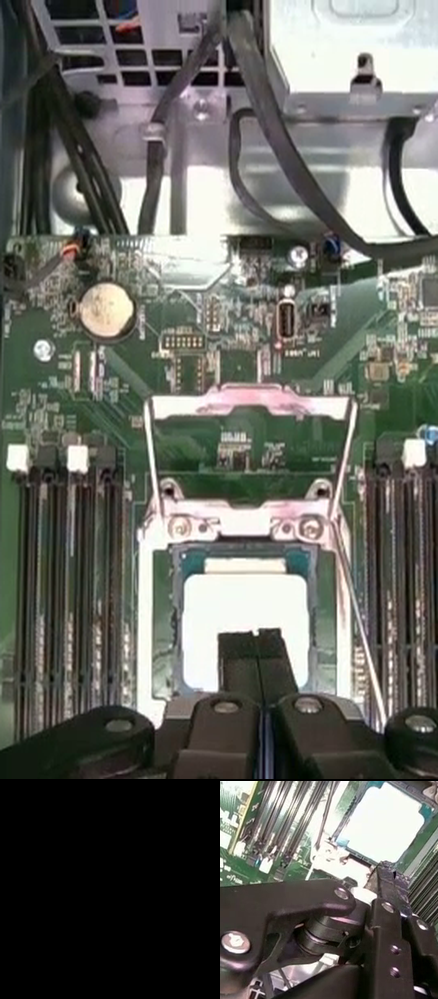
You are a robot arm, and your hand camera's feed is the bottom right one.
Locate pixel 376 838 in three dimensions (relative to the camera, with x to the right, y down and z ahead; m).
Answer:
(0.032, -0.034, 0.210)

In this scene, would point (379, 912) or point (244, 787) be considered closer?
point (379, 912)

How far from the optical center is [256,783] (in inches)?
6.96

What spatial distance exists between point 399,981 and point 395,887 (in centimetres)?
7.4

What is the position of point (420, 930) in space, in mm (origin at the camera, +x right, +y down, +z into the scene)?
(36, 16, 119)

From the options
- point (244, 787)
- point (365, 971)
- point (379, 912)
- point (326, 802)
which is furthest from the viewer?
point (244, 787)

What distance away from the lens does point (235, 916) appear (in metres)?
0.080

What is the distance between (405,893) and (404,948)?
0.055m

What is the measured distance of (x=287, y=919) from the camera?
0.095 metres

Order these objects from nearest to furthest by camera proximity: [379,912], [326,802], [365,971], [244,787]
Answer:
[365,971] → [379,912] → [326,802] → [244,787]

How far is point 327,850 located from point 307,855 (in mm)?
17

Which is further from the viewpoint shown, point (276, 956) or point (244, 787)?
point (244, 787)

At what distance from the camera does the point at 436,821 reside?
20.6 cm

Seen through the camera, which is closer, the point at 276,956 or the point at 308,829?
the point at 276,956

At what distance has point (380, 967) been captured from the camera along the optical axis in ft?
0.261

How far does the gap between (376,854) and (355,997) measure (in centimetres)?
15.2

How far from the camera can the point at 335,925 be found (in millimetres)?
108

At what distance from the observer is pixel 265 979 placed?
9.55 inches

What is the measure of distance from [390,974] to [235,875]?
7.70 inches

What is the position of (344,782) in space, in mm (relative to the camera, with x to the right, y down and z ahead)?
(10, -68, 200)

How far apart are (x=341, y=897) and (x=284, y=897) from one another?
0.023 metres

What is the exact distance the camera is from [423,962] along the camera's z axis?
9.9 cm

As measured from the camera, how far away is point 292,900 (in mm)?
98
